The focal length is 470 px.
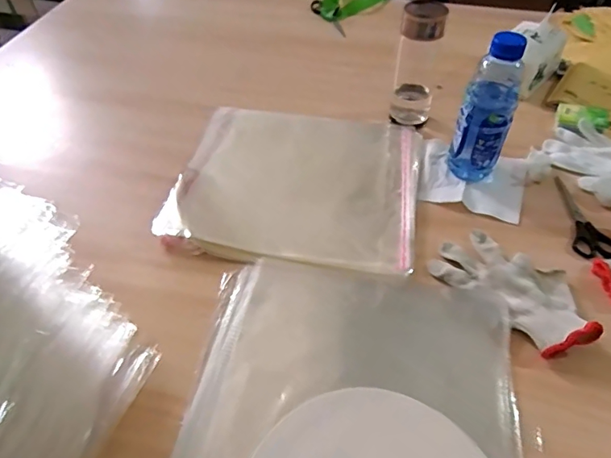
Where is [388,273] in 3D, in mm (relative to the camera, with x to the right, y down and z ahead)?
(102, 55, 570)

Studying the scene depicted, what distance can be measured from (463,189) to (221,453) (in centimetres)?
47.1

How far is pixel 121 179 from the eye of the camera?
0.723 metres

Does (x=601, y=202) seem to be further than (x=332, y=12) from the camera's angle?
No

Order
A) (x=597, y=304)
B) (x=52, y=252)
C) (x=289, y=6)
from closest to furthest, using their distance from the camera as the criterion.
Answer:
1. (x=52, y=252)
2. (x=597, y=304)
3. (x=289, y=6)

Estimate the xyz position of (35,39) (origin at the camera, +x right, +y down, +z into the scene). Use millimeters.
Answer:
(-598, -420, 1035)

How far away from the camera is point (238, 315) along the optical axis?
54.2 cm

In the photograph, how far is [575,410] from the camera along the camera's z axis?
18.43 inches

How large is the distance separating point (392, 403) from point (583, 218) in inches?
15.33

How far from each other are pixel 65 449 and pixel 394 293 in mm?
373

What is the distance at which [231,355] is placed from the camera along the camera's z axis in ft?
1.671

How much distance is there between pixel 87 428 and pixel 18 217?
211mm

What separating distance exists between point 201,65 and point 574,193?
651 millimetres

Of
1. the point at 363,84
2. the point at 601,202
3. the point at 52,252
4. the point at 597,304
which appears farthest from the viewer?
the point at 363,84

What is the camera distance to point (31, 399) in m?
0.378

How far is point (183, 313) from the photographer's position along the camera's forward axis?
0.549m

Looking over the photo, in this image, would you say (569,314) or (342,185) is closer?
(569,314)

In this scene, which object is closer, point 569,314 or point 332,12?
point 569,314

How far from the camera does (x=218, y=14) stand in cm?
95.5

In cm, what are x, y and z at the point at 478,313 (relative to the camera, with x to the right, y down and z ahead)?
(20.1, 9.8, 54.1)

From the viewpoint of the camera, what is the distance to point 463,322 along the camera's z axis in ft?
1.770

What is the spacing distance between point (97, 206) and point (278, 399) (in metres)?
0.411

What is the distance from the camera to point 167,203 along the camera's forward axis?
62.6 cm
